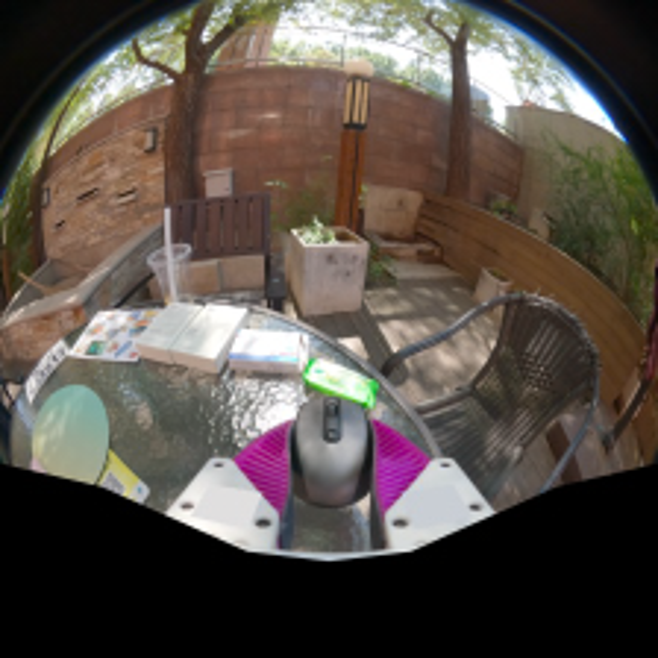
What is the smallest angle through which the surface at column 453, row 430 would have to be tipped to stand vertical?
about 87°
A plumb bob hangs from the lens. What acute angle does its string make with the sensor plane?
about 36°
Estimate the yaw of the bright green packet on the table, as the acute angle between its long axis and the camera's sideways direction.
about 20°
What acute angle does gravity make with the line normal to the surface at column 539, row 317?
about 74°
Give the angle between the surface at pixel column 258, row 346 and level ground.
about 2°
